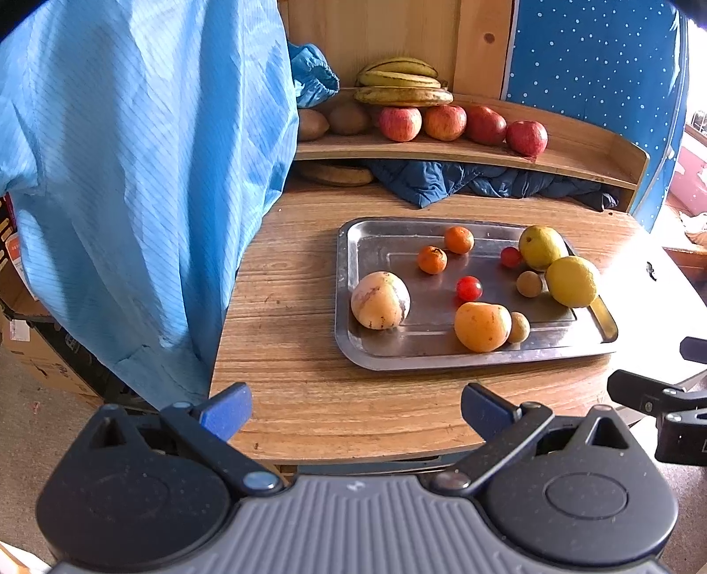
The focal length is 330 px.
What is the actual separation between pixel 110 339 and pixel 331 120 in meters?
0.430

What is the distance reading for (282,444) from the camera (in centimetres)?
20.8

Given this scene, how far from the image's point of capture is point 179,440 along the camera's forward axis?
0.072 meters

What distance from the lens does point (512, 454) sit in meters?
0.067

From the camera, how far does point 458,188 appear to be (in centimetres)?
44.5

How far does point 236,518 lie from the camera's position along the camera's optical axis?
1.85 inches

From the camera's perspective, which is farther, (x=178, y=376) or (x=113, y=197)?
(x=178, y=376)

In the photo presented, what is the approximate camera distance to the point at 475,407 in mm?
116

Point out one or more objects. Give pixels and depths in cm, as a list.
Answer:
- pale striped melon (380,300): 25.3 cm
- orange fruit (481,326): 23.8 cm
- light blue garment (132,176): 18.8 cm
- steel tray (344,335): 25.8 cm

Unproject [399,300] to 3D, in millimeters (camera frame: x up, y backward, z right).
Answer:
(4, -256, 33)

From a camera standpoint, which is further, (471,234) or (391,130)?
(391,130)

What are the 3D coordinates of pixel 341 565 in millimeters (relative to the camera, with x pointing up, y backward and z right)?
(-40, -39, -2)

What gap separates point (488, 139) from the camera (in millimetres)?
423

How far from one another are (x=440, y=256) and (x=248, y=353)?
0.204 m

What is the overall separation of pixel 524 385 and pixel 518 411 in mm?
178

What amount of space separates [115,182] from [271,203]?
234 millimetres

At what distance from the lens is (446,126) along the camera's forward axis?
0.406 metres
